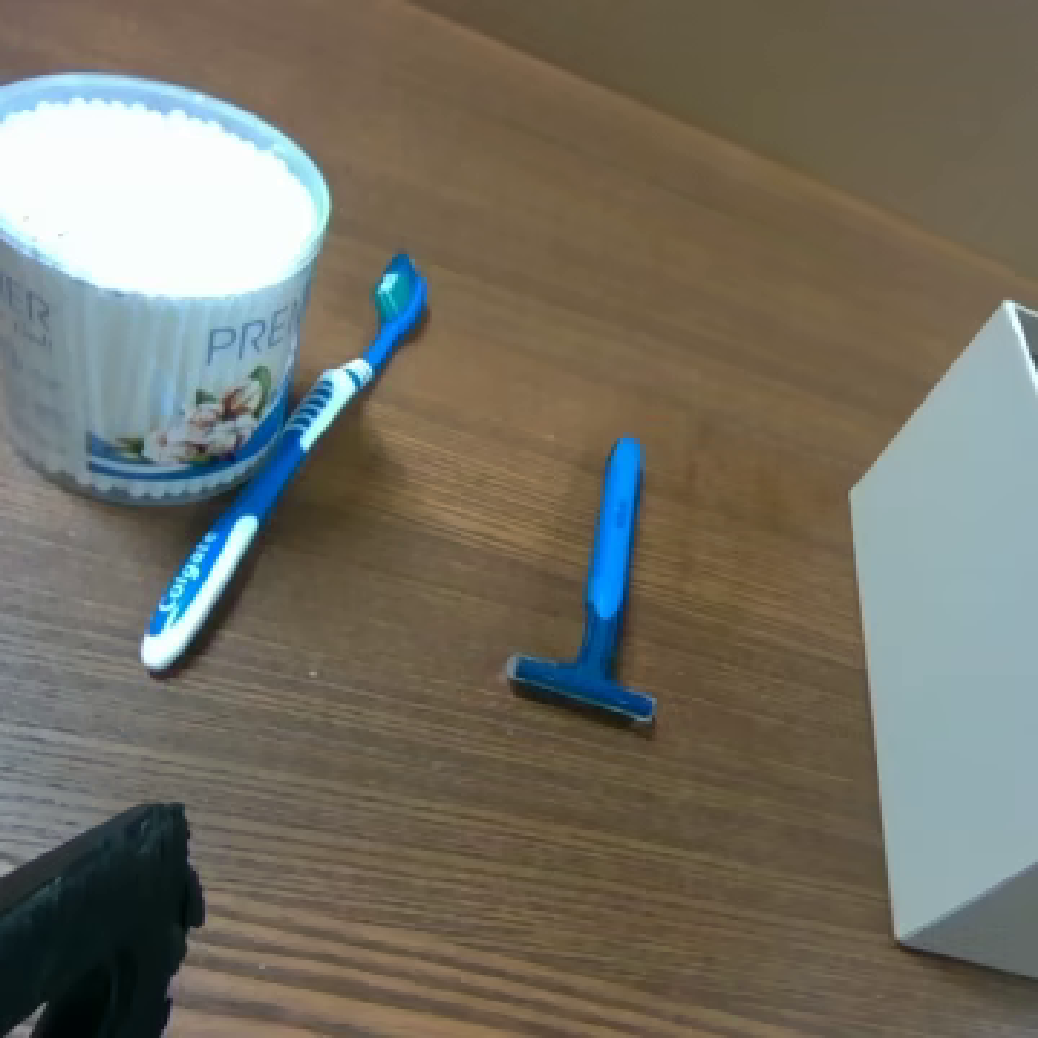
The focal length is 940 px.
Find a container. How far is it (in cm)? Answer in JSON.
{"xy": [142, 373], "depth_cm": 22.1}
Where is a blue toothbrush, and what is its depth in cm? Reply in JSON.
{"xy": [206, 572], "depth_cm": 24.1}
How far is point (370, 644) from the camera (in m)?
0.257
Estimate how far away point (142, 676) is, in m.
0.226
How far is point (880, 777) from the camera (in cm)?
29.6
